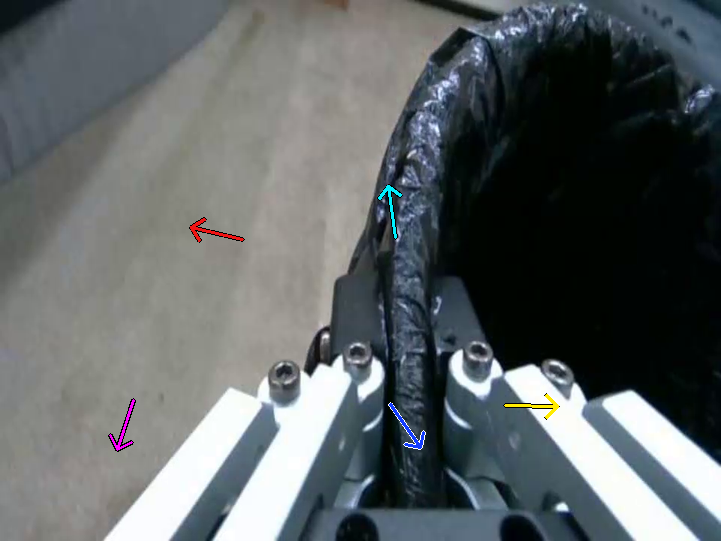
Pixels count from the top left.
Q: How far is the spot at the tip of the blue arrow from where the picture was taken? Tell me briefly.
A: 0.088 meters or so.
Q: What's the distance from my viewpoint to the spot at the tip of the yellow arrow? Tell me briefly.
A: That's 0.070 meters.
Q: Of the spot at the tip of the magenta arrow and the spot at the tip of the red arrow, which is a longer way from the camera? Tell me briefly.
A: The spot at the tip of the red arrow.
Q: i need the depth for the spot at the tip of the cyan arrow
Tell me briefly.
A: Looks like 0.124 meters.
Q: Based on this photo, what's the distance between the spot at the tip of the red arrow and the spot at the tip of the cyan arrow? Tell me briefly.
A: Looks like 0.627 meters.
